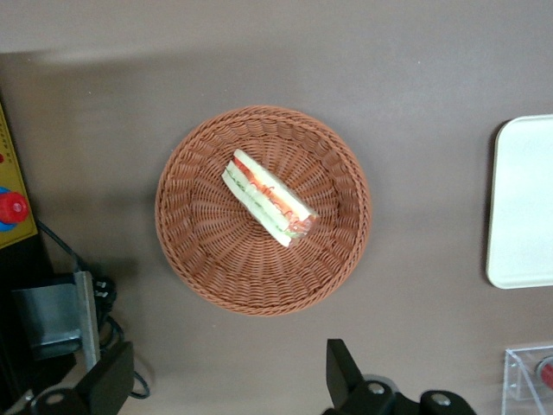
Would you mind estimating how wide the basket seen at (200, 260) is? 29.1 cm
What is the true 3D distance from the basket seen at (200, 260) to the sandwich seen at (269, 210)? 16.5 cm
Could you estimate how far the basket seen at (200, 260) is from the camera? 49.9 cm
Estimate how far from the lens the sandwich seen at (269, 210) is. 39.7 cm
